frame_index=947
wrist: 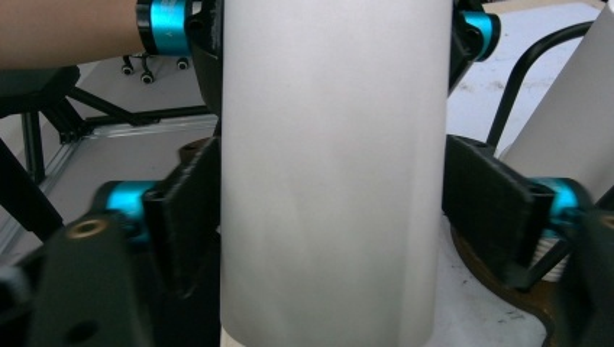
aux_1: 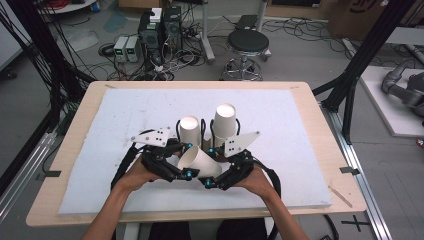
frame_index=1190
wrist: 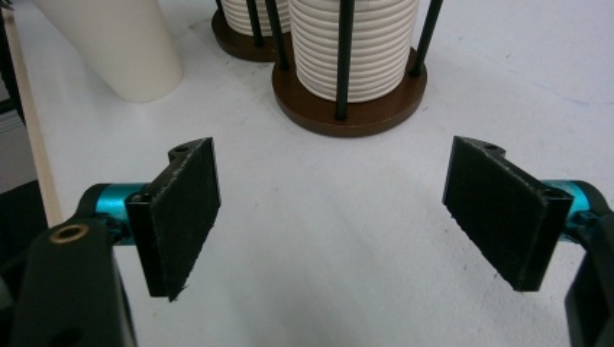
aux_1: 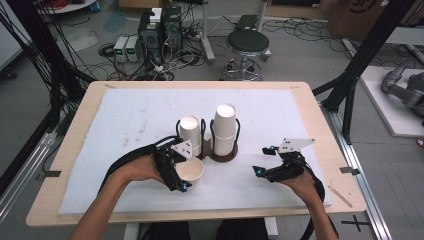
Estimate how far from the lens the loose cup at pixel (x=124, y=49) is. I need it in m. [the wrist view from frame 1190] Around 0.202 m.
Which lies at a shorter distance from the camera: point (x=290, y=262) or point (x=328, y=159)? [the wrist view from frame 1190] Point (x=290, y=262).
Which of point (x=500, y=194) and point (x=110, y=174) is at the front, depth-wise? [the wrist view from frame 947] Point (x=500, y=194).
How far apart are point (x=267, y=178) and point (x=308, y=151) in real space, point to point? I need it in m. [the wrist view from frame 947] Around 0.011 m.
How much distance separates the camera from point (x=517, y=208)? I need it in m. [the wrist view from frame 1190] Around 0.078 m.
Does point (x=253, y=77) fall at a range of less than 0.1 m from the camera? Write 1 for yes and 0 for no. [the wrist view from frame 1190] 0
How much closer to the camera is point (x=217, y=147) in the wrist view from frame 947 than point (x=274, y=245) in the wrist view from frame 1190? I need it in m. 0.062 m.
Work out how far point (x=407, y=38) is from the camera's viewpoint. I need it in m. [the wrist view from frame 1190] Around 0.185 m.
